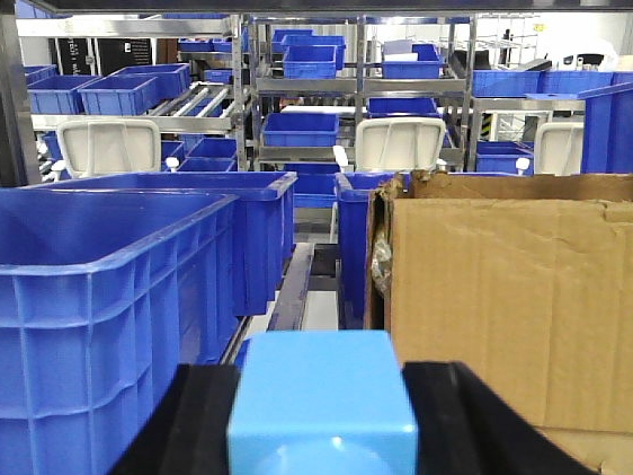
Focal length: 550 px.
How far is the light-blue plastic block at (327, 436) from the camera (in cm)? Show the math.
Actual size ≈ 2.9 cm
Endpoints: (228, 436), (417, 436)
Size in pixels = 417 - 228 = 189 px
Depth = focal length · actual size / size in pixels = 550 · 2.9 / 189 = 8.4 cm
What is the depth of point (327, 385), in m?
0.096
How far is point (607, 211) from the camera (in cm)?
33.0
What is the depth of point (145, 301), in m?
0.350
